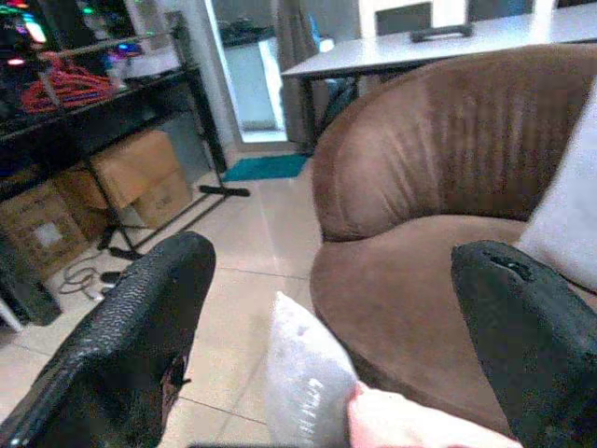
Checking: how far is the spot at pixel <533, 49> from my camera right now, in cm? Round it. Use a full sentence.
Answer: The spot at pixel <533, 49> is at a depth of 87cm.
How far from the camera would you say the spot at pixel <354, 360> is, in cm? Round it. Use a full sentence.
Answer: Along the camera's viewing axis, the spot at pixel <354, 360> is 71cm out.
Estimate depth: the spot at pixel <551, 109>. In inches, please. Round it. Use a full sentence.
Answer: From where the picture was taken, the spot at pixel <551, 109> is about 32in away.
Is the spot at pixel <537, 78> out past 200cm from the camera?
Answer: No
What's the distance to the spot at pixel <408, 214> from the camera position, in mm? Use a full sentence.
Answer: Looking through the camera, the spot at pixel <408, 214> is about 978mm away.
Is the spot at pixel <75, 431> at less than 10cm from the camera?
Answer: Yes
